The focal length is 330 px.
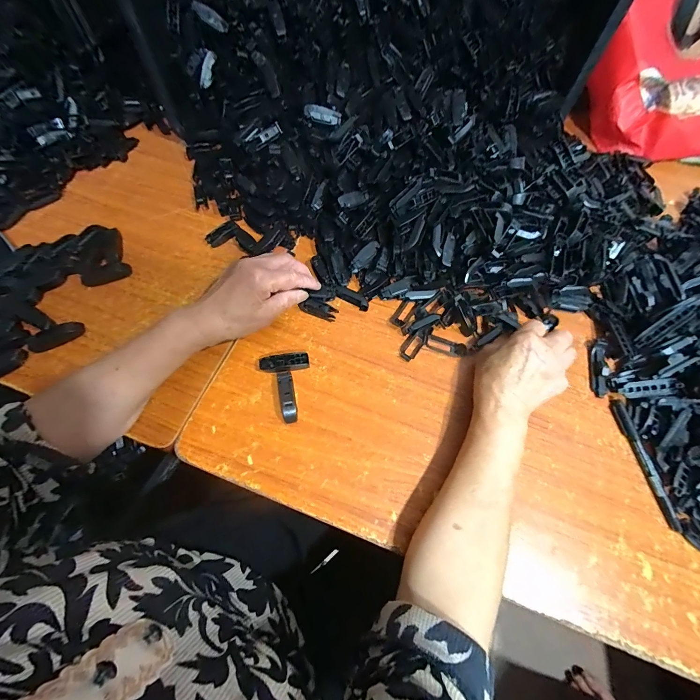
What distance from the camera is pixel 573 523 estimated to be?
34.1cm

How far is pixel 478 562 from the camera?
268 millimetres

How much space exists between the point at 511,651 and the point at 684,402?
2.557 ft

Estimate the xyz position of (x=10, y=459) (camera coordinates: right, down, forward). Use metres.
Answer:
(-0.292, 0.094, 0.285)

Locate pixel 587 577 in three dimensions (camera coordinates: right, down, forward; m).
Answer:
(0.230, 0.220, 0.322)

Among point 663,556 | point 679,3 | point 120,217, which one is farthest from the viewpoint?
point 679,3

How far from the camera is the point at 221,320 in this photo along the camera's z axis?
1.141ft

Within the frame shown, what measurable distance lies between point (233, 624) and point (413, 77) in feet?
2.155

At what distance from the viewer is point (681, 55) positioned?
59.0 cm

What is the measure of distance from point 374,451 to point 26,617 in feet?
0.901

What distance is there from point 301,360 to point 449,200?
0.290 metres

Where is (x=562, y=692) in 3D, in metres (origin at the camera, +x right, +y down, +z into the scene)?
(0.470, 0.759, 0.737)

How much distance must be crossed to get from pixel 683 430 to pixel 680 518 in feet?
0.301

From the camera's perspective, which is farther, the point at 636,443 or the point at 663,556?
the point at 636,443

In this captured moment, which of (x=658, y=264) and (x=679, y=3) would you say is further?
(x=679, y=3)

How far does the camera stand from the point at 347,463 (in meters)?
0.352

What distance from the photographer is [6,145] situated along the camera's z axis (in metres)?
0.471

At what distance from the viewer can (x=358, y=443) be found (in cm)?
36.1

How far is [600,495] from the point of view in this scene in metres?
0.355

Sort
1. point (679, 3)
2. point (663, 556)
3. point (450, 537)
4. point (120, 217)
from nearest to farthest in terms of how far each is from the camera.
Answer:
point (450, 537) → point (663, 556) → point (120, 217) → point (679, 3)

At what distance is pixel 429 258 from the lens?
429 millimetres

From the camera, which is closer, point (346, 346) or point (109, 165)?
point (346, 346)

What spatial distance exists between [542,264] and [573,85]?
0.267 m
